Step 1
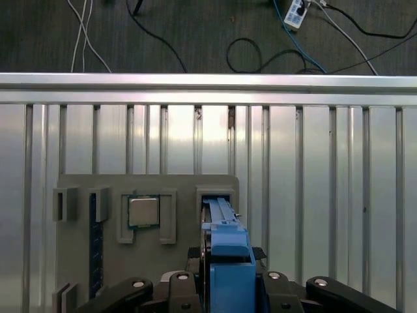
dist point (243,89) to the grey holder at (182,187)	137 millimetres
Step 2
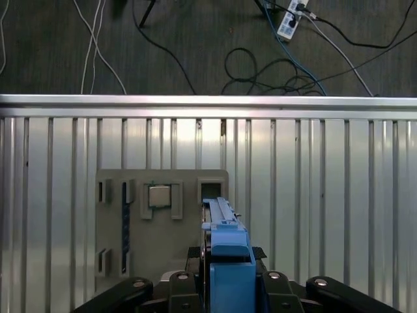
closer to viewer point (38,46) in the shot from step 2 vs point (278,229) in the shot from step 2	point (278,229) in the shot from step 2
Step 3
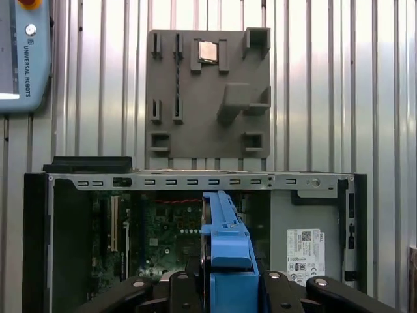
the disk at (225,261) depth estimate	118 millimetres
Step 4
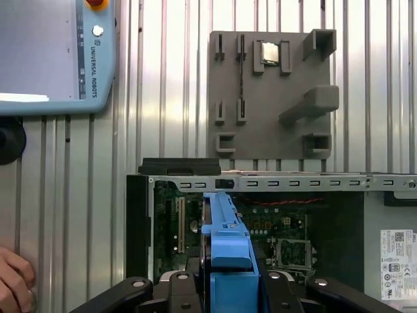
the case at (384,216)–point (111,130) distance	407 millimetres
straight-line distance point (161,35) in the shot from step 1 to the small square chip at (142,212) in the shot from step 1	1072 millimetres
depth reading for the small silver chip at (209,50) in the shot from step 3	430 millimetres
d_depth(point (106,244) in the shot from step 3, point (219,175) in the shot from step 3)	142 millimetres
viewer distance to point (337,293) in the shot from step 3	102 millimetres
